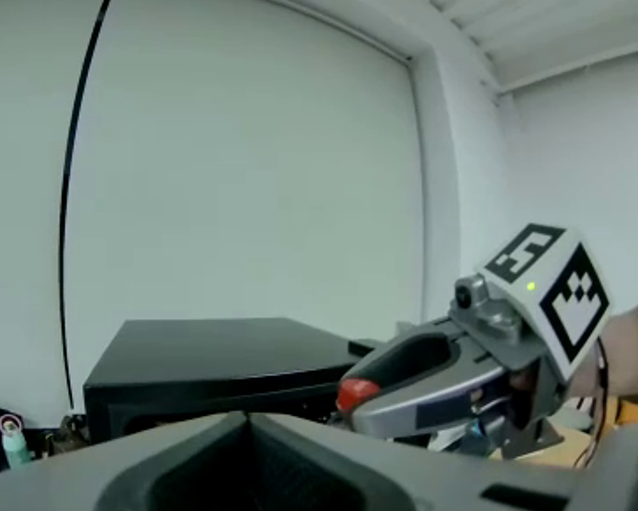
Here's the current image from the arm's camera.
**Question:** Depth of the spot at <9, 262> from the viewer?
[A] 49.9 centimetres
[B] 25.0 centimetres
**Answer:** [A] 49.9 centimetres

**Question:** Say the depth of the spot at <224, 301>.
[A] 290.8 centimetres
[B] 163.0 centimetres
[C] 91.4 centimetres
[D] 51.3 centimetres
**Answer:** [C] 91.4 centimetres

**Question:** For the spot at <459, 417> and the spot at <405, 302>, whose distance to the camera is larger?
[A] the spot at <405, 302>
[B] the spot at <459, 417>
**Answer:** [A] the spot at <405, 302>

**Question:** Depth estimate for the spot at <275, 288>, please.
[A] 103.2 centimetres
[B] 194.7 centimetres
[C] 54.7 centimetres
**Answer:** [A] 103.2 centimetres

